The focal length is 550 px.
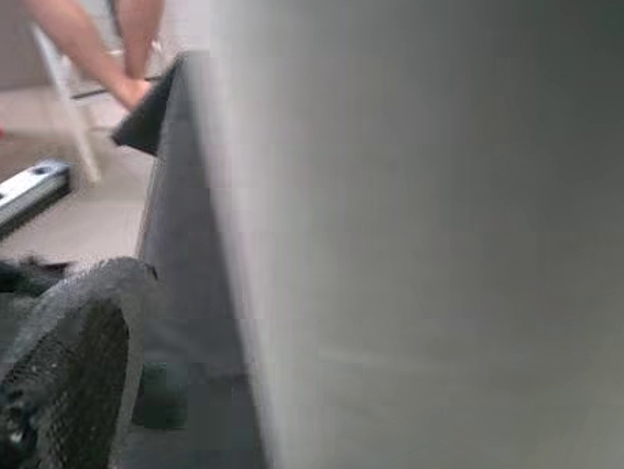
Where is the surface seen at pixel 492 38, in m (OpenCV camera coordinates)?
(0.021, -0.023, 0.064)

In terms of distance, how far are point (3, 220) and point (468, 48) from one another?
15.3 centimetres

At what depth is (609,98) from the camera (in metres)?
0.065

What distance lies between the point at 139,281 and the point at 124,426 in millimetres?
22

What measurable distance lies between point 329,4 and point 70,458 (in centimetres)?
6.4

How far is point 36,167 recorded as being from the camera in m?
0.187

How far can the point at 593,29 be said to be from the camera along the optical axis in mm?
61

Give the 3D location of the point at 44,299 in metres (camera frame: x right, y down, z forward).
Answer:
(-0.041, 0.010, 0.081)

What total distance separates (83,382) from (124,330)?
0.039ft

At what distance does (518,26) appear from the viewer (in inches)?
2.47

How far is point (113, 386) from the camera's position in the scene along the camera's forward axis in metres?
0.077

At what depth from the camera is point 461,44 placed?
2.57 inches

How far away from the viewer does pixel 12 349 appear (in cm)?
6.8

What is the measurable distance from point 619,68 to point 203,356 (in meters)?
0.152

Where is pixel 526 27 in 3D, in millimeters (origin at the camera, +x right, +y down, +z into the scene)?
(24, -24, 63)

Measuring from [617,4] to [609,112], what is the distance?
1.2 cm

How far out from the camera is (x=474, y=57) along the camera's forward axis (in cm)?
6.6

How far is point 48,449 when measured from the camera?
0.207 feet
